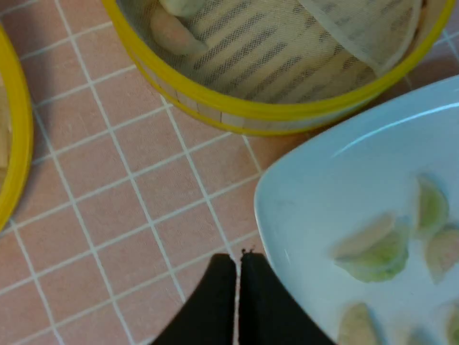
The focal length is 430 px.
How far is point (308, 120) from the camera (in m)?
0.291
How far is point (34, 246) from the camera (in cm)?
33.0
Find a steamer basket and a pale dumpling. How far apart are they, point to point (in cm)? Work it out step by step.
Steamer basket: pixel (243, 116), depth ≈ 28.3 cm
Pale dumpling: pixel (449, 243), depth ≈ 33.6 cm
Offset in the image plane ≈ 18.5 cm
Depth offset = 33.6 - 28.3 = 5.3 cm
Straight-line distance = √(offset in the image plane² + depth offset²) = √(18.5² + 5.3²) = 19.2 cm
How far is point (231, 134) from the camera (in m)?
0.346
